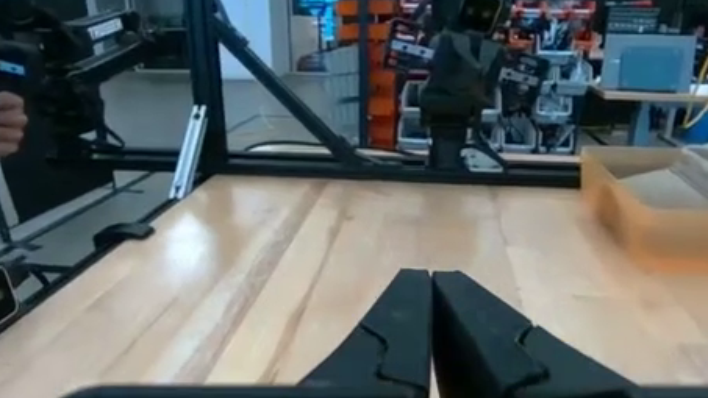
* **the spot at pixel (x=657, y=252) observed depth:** 19 inches
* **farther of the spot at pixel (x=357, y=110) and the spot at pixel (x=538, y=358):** The spot at pixel (x=357, y=110)
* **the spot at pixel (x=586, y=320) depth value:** 16 inches
